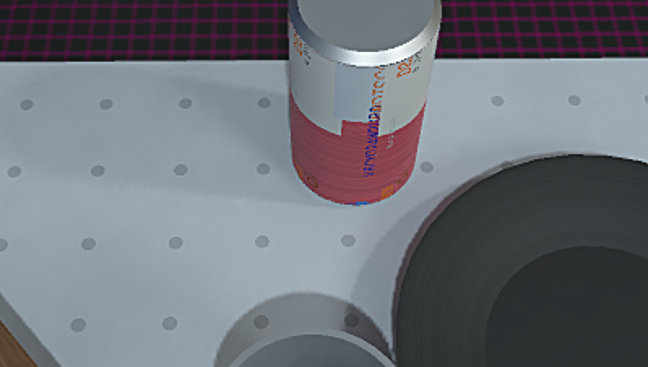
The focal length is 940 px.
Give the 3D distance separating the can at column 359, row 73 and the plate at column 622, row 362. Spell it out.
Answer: one hundred eighty-seven millimetres
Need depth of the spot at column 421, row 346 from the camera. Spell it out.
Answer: four hundred twenty-seven millimetres
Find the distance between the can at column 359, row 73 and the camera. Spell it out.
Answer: three hundred eighty-eight millimetres
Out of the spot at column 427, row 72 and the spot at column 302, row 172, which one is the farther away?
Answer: the spot at column 302, row 172
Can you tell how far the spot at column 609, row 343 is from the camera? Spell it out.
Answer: four hundred forty-four millimetres
